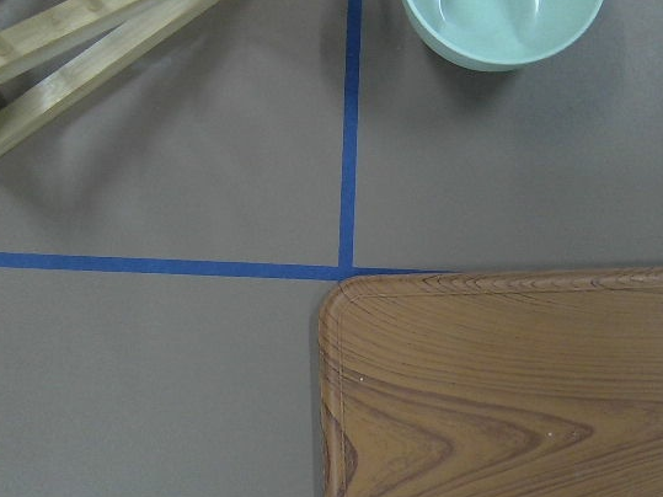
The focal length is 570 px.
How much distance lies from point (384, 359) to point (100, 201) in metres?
0.22

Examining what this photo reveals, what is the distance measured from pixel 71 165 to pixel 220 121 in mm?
105

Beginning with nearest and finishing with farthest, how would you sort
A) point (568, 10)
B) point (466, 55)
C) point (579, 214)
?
point (466, 55) < point (568, 10) < point (579, 214)

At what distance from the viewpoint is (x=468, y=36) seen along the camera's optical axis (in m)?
0.40

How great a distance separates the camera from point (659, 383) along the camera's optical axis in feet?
1.26

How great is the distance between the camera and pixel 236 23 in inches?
15.85

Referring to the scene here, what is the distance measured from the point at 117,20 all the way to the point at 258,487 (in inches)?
12.16

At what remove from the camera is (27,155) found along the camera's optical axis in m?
0.39

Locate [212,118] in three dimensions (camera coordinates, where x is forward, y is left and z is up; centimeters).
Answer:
(39.6, 8.3, 9.0)

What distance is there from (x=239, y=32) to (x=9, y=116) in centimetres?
16.3

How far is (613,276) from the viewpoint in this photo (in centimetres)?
39.1

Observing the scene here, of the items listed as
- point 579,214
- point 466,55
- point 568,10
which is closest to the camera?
point 466,55

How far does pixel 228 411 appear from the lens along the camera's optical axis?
37.9 cm

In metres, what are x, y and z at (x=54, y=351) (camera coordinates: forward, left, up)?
(0.376, 0.184, -0.068)

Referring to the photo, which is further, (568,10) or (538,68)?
(538,68)

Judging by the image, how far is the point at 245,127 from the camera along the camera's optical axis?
0.40m

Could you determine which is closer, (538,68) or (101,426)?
(101,426)

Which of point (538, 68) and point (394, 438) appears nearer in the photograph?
point (394, 438)

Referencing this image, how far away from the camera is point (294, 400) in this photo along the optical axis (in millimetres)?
382

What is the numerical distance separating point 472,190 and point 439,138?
0.04m

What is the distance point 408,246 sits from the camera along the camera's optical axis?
396mm

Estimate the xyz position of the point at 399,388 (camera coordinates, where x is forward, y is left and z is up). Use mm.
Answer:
(375, -44, -92)

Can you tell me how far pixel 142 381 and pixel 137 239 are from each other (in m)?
0.10
